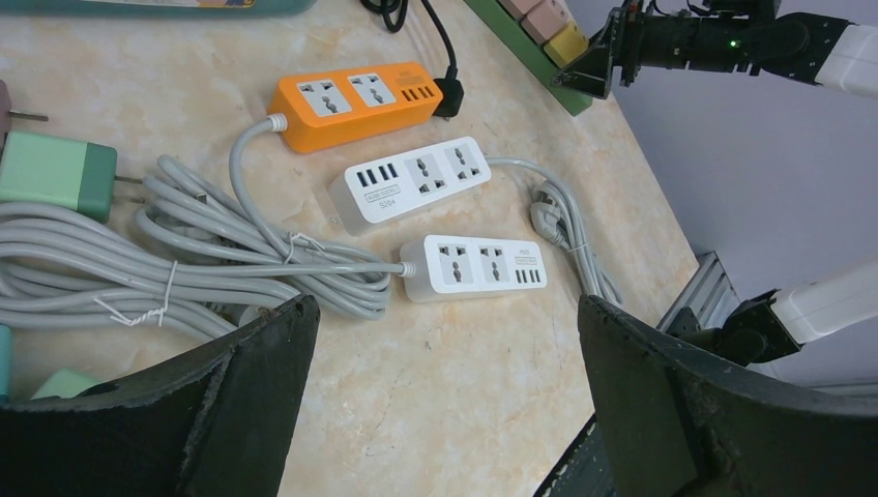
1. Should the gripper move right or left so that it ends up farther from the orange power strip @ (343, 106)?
right
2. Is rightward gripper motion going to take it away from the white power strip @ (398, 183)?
yes
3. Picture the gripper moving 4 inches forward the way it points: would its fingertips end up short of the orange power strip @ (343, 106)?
yes
